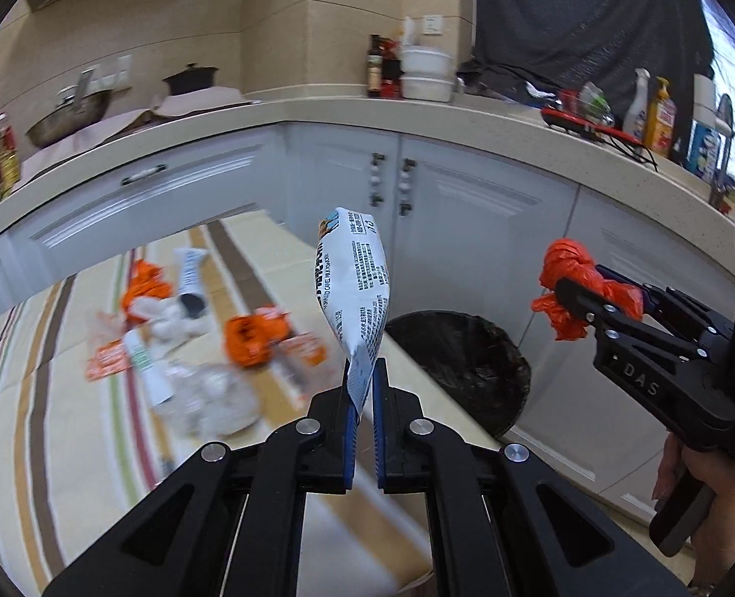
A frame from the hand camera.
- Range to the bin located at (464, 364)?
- About 0.532 m.
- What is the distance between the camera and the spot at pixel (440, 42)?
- About 0.782 m.
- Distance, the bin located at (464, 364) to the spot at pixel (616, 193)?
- About 0.389 m.
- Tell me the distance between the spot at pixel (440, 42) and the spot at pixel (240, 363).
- About 1.180 m.
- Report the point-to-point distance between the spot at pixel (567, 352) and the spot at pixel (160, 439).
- About 0.598 m.
